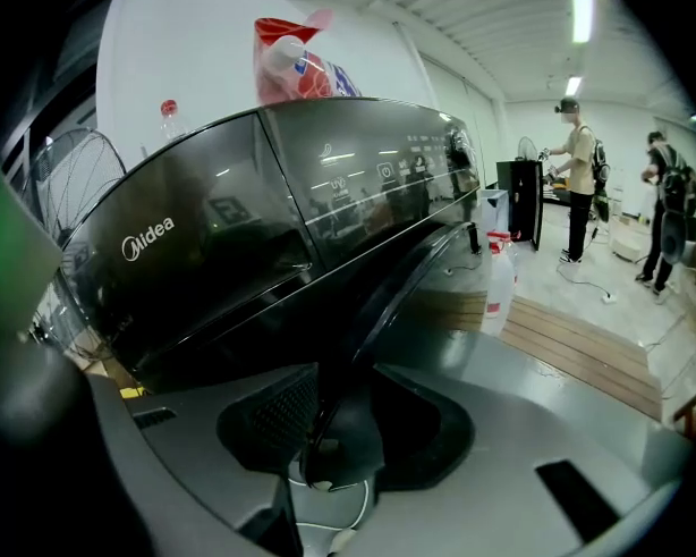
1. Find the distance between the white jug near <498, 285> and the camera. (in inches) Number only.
24.3
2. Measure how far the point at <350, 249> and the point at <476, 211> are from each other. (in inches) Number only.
12.0
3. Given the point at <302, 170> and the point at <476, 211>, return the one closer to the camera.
point at <302, 170>
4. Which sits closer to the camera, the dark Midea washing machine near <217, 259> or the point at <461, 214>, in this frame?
dark Midea washing machine near <217, 259>
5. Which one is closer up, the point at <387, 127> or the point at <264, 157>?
point at <264, 157>
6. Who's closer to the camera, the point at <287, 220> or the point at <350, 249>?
point at <287, 220>
